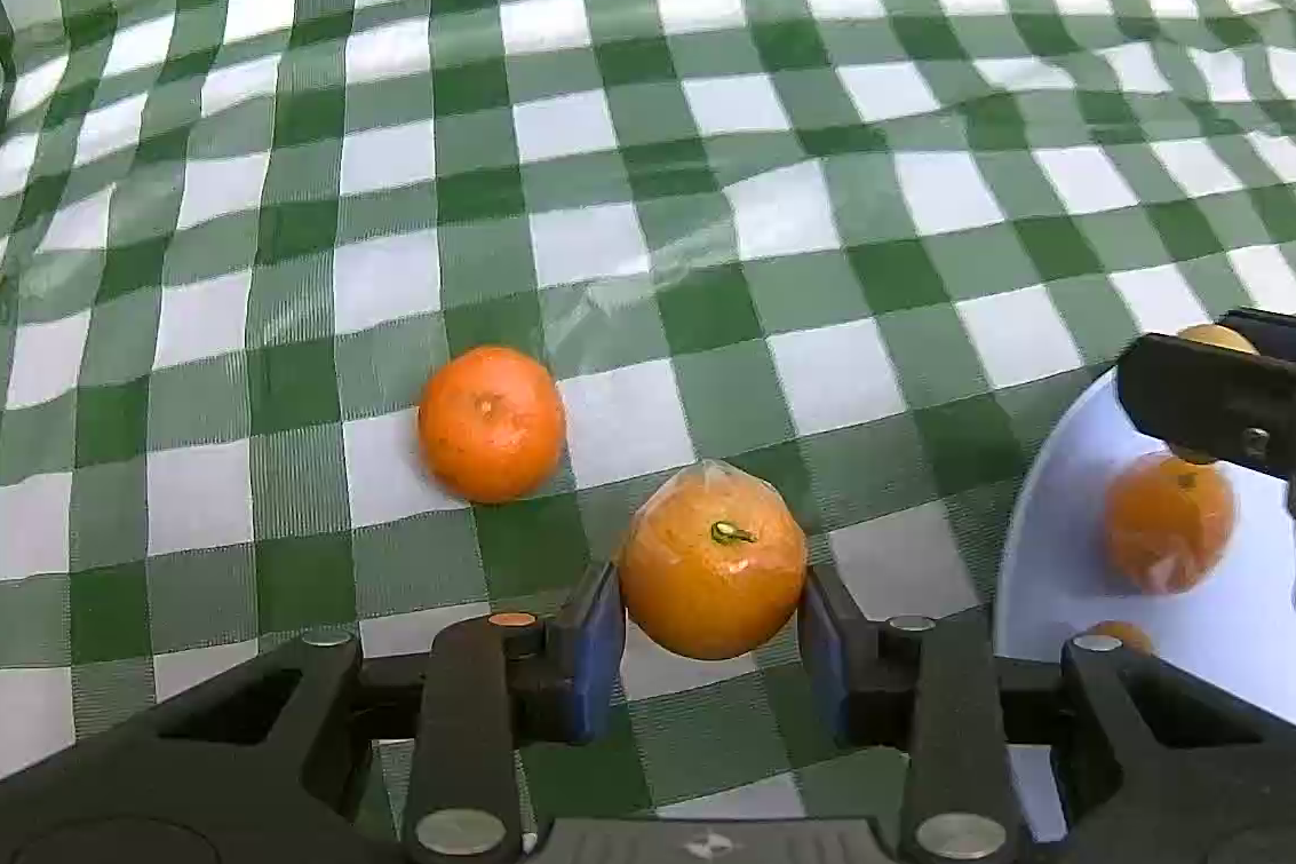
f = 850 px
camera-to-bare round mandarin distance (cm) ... 20.1
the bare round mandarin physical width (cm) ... 3.8
